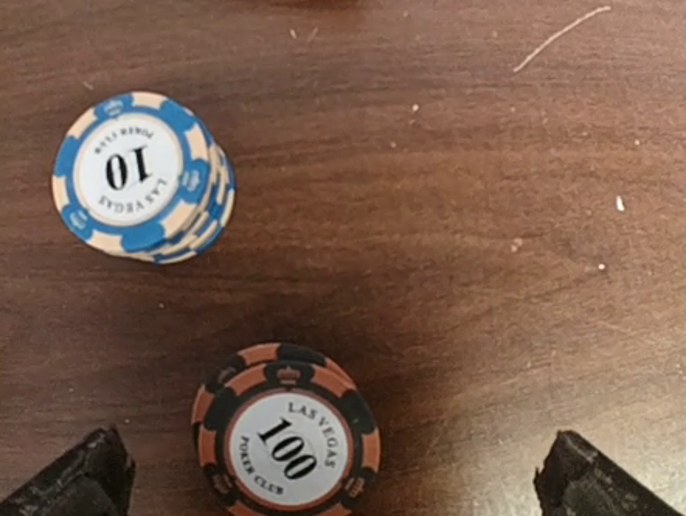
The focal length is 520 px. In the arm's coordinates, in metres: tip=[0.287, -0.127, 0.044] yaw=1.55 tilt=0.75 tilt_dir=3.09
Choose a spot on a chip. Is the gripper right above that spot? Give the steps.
Chip: pixel (289, 439)
Going straight down, the gripper lands at: (332, 458)
Error right in the picture ~ -0.009 m
Error up in the picture ~ 0.005 m
Picture right, in the arm's axes = (cos(yaw), sin(yaw)) = (cos(1.55), sin(1.55)) = (0.021, 1.000)
Picture up, in the arm's axes = (-sin(yaw), cos(yaw)) = (-1.000, 0.021)
Move = error right * picture right + error up * picture up = -0.009 * (0.021, 1.000) + 0.005 * (-1.000, 0.021) = (-0.005, -0.009) m
Target = tip + move = (0.287, -0.127) + (-0.005, -0.009) = (0.282, -0.136) m
Length of the move = sqrt((-0.005)**2 + (-0.009)**2) = 0.010 m
Lined up (within 0.02 m)? 0.010 < 0.02, so yes
